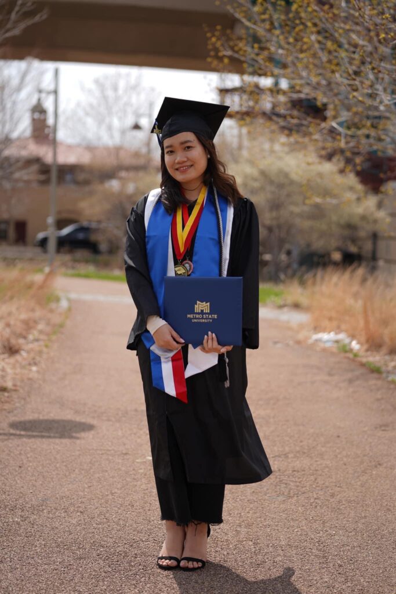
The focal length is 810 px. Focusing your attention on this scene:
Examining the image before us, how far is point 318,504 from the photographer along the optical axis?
15.6ft

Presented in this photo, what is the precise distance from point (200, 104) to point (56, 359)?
659cm

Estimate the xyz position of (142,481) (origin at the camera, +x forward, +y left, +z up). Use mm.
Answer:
(5156, 352, -1178)

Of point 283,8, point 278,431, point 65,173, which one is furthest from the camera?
point 65,173

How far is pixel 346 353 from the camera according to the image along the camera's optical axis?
425 inches

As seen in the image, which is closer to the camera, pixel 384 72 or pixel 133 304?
pixel 384 72

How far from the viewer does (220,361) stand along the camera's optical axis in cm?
371

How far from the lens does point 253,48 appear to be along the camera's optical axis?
36.8 feet

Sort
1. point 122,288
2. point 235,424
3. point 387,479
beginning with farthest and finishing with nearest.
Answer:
1. point 122,288
2. point 387,479
3. point 235,424

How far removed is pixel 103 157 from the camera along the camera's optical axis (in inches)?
1529

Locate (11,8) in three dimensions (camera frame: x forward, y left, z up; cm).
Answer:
(1519, 351, 544)

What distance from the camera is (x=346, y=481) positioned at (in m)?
5.23

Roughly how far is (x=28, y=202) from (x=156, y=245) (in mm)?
49322

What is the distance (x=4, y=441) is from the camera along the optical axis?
19.6ft

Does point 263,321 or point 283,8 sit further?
point 263,321

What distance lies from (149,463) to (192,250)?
2.33 metres

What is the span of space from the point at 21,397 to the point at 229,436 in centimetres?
439

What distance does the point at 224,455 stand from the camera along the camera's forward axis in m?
3.71

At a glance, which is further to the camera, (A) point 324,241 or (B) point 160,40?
(A) point 324,241

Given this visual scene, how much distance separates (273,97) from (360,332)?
11.2ft

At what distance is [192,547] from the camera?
3.82 metres

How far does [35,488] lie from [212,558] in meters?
1.40

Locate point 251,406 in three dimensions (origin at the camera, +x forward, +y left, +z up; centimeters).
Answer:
(760, -51, -104)
